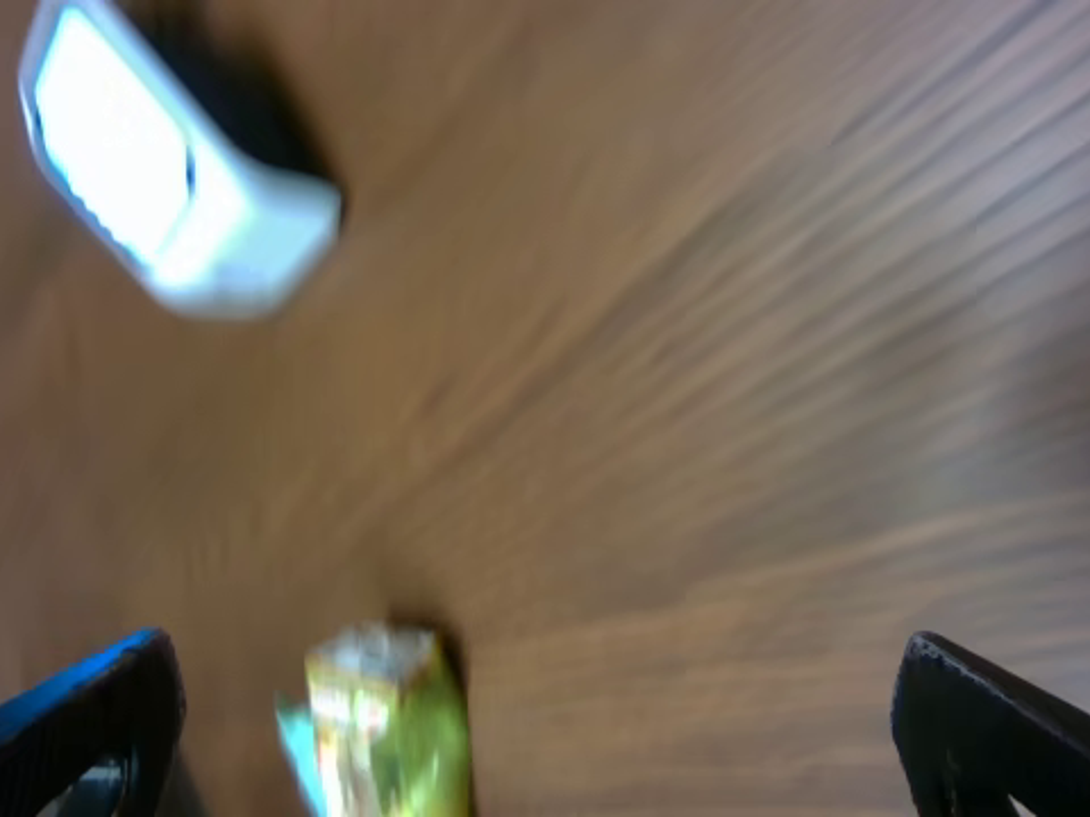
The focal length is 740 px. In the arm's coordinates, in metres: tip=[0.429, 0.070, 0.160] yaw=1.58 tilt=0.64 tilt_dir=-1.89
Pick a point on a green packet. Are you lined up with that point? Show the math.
Green packet: pixel (375, 738)
Where the gripper would land if lowered straight down: (848, 414)
Gap right in the picture ≈ -0.172 m
Gap up in the picture ≈ -0.165 m
Picture right, in the arm's axes = (cos(yaw), sin(yaw)) = (cos(1.58), sin(1.58)) = (-0.009, 1.000)
Picture up, in the arm's axes = (-sin(yaw), cos(yaw)) = (-1.000, -0.009)
Move = gap right × picture right + gap up × picture up = -0.172 × (-0.009, 1.000) + (-0.165) × (-1.000, -0.009) = (0.167, -0.171) m
New position = tip + move = (0.429, 0.070) + (0.167, -0.171) = (0.596, -0.101) m
Distance to move = √(0.167² + (-0.171)²) = 0.239 m
Lined up (within 0.02 m)? 0.239 ≥ 0.02, so no
